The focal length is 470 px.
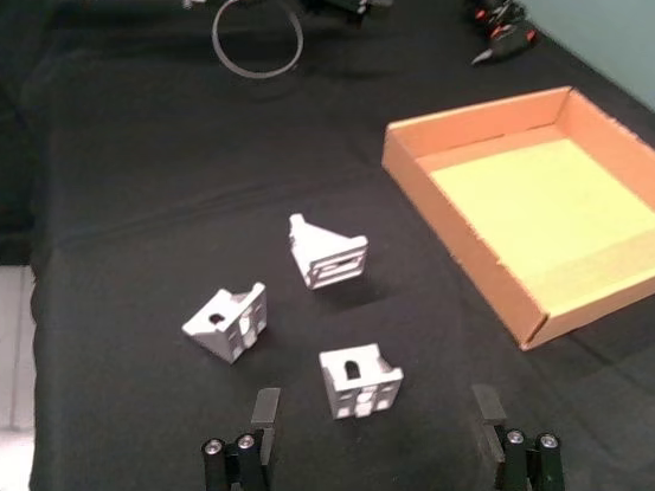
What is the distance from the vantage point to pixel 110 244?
0.333 m

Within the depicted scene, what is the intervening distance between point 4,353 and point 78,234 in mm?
880

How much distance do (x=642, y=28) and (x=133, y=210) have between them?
33.36 inches

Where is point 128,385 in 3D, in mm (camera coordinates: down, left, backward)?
(80, 113, -269)

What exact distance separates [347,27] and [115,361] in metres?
0.469

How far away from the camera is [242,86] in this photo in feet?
1.541

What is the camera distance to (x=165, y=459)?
245 mm

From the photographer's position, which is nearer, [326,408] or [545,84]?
[326,408]

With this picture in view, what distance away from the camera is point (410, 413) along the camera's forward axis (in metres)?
0.267

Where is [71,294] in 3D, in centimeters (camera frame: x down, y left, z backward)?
(3.2, 16.6, -30.7)

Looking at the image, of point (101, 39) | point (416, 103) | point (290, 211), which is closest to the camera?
point (290, 211)

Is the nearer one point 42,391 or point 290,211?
point 42,391

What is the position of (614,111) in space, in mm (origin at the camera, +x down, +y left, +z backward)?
(-144, -309, -488)

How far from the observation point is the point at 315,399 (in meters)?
0.269

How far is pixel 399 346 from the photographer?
294mm

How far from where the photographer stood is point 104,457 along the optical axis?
0.245 m

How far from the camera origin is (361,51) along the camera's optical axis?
1.752 ft

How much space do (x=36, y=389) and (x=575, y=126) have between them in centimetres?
48.3

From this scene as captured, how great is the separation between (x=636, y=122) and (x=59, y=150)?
559mm

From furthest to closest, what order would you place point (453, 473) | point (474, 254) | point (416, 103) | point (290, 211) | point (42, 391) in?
point (416, 103) → point (290, 211) → point (474, 254) → point (42, 391) → point (453, 473)

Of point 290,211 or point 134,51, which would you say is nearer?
point 290,211

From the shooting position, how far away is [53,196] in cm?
36.1

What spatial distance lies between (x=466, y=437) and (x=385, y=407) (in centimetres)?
4.8
